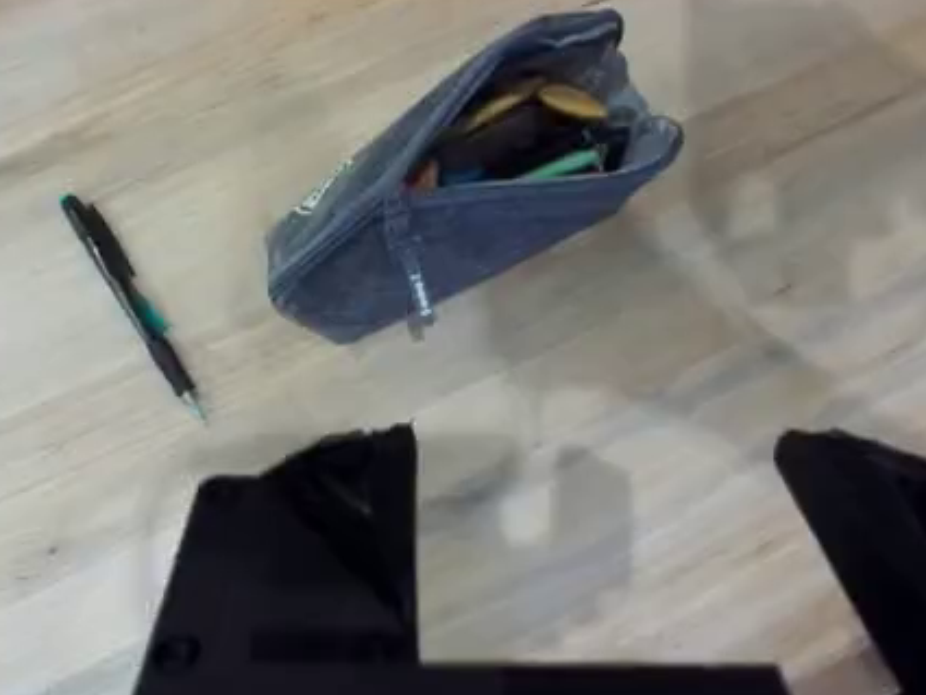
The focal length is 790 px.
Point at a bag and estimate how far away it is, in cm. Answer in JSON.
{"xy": [384, 247], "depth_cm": 38.5}
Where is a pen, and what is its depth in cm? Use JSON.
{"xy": [88, 223], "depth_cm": 43.5}
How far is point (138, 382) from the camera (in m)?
0.44
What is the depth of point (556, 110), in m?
0.44
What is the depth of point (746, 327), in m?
0.48
